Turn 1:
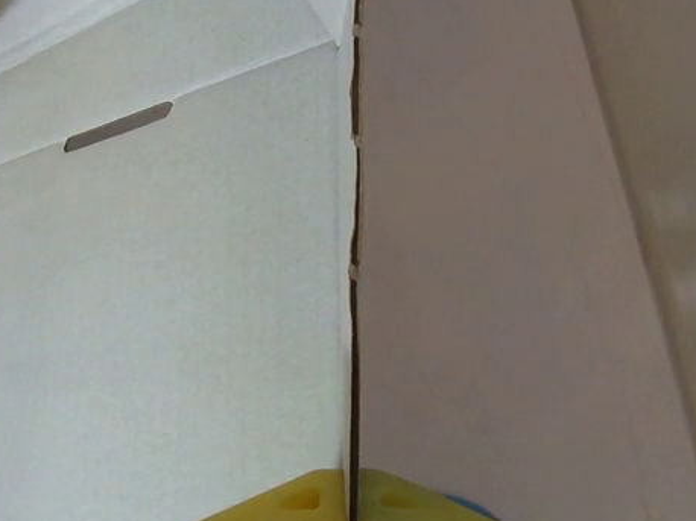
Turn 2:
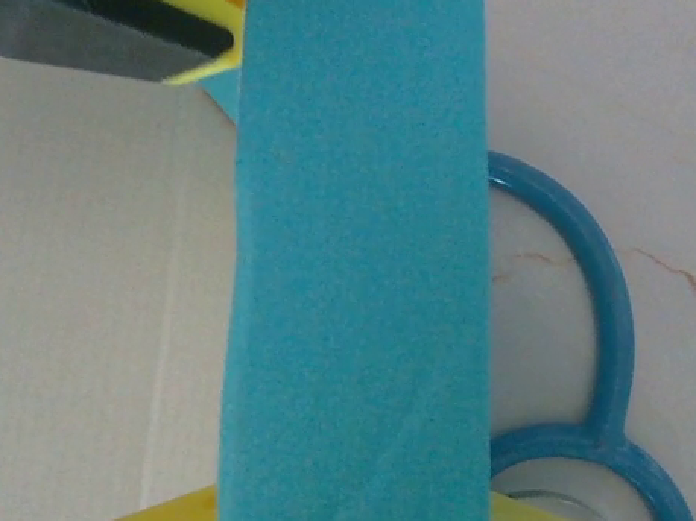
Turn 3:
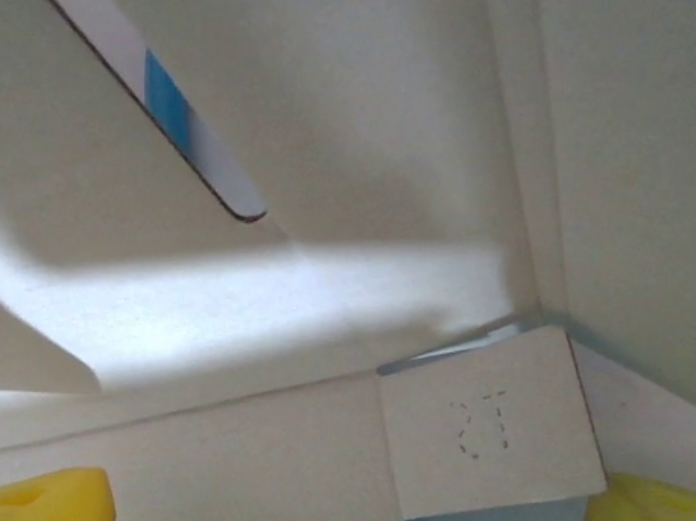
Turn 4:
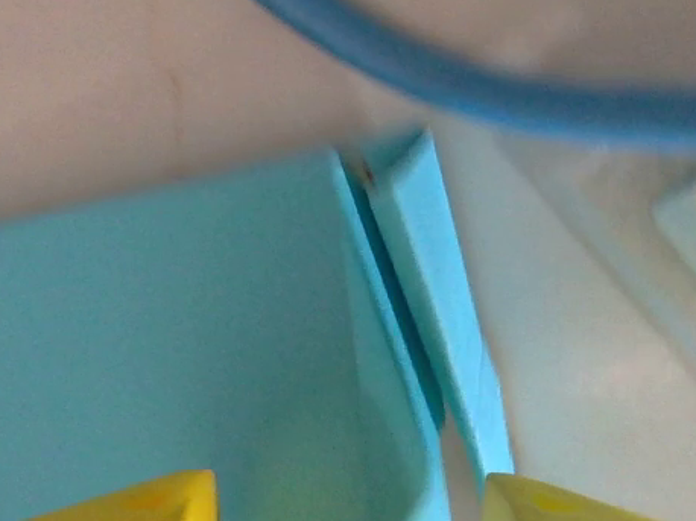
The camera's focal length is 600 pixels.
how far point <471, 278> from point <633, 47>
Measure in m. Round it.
0.05
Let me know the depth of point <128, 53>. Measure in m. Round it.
0.13
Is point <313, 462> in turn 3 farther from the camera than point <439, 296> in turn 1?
Nope
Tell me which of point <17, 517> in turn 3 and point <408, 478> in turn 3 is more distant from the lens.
point <408, 478> in turn 3
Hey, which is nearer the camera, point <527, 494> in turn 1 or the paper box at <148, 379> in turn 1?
paper box at <148, 379> in turn 1
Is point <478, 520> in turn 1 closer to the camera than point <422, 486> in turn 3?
Yep
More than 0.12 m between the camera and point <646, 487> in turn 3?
Nope
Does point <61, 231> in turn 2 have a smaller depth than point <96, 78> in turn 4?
Nope
